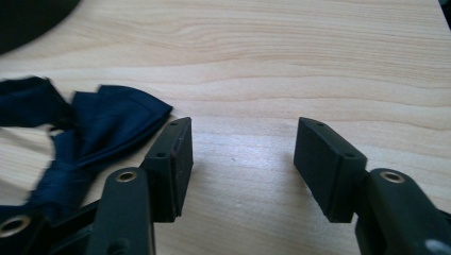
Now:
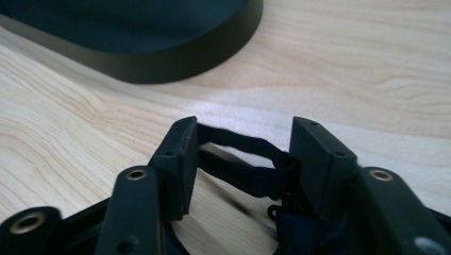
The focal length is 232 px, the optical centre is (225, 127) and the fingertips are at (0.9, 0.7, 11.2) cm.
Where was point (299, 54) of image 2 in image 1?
[113, 20]
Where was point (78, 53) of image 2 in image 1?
out of view
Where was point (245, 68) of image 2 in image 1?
[62, 39]
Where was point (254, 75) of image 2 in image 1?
[71, 43]
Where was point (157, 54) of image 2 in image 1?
out of view
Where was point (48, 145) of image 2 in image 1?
out of view
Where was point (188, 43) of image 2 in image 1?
out of view
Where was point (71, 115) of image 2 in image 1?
out of view
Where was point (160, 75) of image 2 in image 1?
out of view
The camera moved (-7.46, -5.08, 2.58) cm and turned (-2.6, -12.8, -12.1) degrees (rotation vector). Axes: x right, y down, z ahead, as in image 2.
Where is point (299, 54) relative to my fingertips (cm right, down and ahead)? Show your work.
Same point in image 1: (113, 20)
Lens distortion: small
Without the rotation = (113, 20) rotated by (2.6, 12.8, 12.1) degrees = (194, 0)
Disparity in x = 194 − 299 = -105 px
Pixels from centre = 194 − 225 = -31 px
Depth = (focal length × move right − pixels from centre × move ahead) / disparity = (232 × (-7.46) − (-31) × 2.58) / (-105) = (-1730.72 − (-79.98)) / (-105) = -1650.74 / (-105) = 15.7 cm
Right of the camera = (x − centre x) × depth / focal length = (299 − 225) × 15.7 / 232 = 5.0 cm
Down from the camera = (y − centre y) × depth / focal length = (54 − 127) × 15.7 / 232 = -4.9 cm
Offset = (right, down, depth) − fingertips = (5.0, -4.9, 15.7) − (0.9, 0.7, 11.2) = (4.1, -5.6, 4.5) cm
Is that point where the fingertips would close? no
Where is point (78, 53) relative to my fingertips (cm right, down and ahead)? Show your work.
Same point in image 1: out of view, so can't triangulate
Depth by eye ≈ 15.9 cm
Right of the camera = (x − centre x) × depth / focal length = (78 − 225) × 15.9 / 232 = -10.1 cm
Down from the camera = (y − centre y) × depth / focal length = (53 − 127) × 15.9 / 232 = -5.1 cm
Offset = (right, down, depth) − fingertips = (-10.1, -5.1, 15.9) − (0.9, 0.7, 11.2) = (-11.0, -5.8, 4.7) cm
Is that point where the fingertips would close? no
